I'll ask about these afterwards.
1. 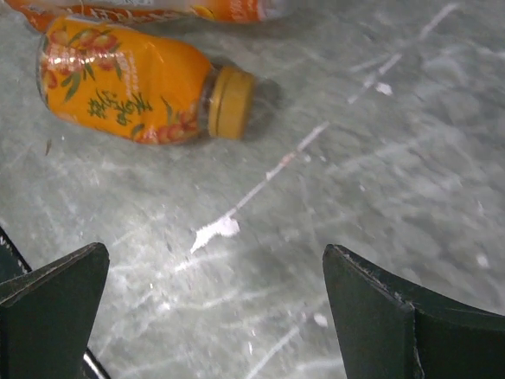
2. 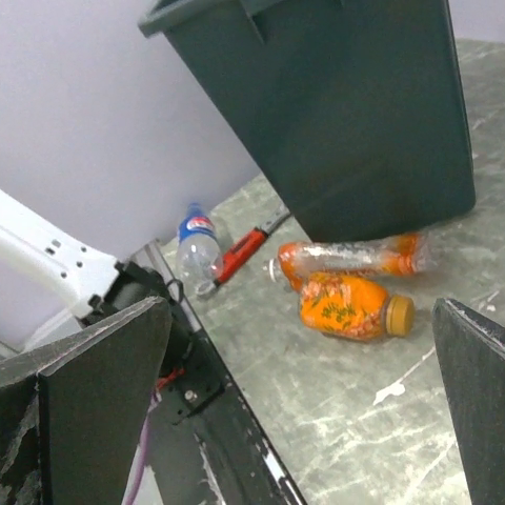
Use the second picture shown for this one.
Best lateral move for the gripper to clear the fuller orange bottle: left.
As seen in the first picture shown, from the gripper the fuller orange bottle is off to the left.
